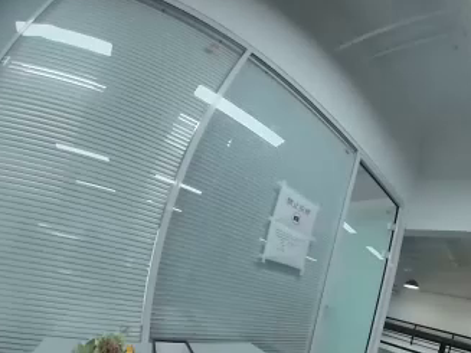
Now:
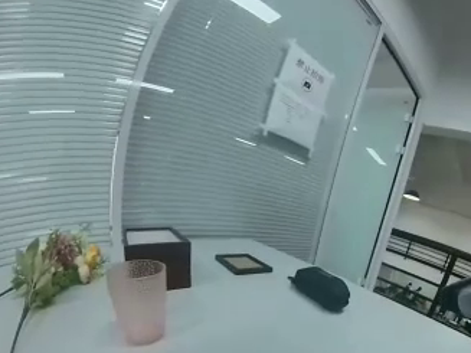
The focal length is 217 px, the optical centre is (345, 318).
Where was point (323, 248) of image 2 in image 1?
[316, 348]
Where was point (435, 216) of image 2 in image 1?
[432, 304]
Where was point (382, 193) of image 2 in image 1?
[372, 295]
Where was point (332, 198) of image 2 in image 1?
[323, 304]
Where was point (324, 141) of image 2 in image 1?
[314, 259]
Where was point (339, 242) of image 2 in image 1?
[333, 340]
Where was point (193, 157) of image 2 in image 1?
[208, 280]
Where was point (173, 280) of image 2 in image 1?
out of view
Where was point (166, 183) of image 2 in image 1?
[187, 299]
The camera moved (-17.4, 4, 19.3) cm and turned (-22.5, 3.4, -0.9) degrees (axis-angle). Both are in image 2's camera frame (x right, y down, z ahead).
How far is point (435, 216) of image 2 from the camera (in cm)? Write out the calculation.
Same point in image 1: (432, 304)
Lens distortion: too large to triangulate
Depth ≈ 396.8 cm
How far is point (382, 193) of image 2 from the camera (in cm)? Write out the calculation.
Same point in image 1: (372, 295)
Lens distortion: too large to triangulate
Depth ≈ 192.2 cm
